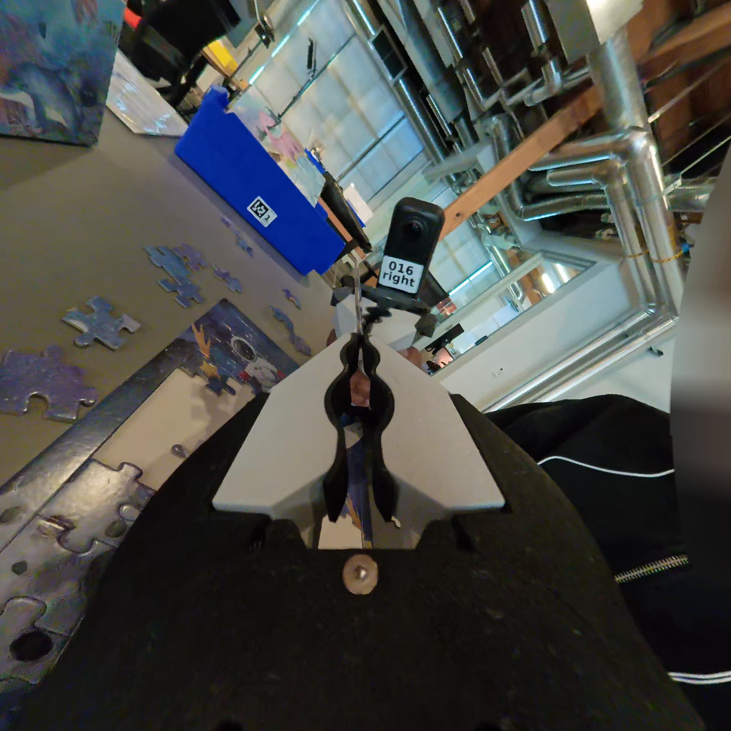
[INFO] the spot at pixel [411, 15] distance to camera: 356 cm
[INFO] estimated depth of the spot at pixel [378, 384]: 10 cm
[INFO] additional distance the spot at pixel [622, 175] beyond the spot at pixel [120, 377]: 202 cm
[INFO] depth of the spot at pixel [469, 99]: 371 cm
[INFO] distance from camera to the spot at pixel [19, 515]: 10 cm
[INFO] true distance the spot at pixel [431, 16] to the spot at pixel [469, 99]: 86 cm
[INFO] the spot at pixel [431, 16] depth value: 329 cm
